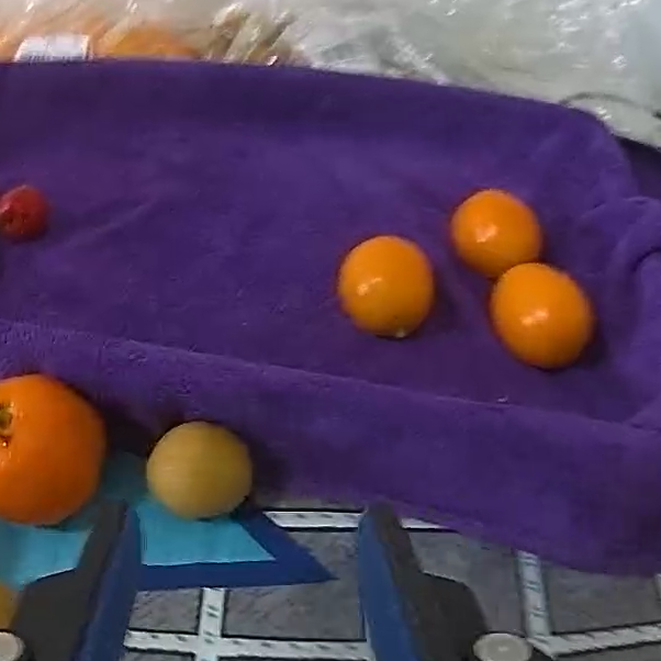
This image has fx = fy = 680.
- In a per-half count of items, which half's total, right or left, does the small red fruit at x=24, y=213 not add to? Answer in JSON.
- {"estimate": "right"}
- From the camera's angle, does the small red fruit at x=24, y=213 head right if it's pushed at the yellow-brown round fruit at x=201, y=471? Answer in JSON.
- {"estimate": "yes"}
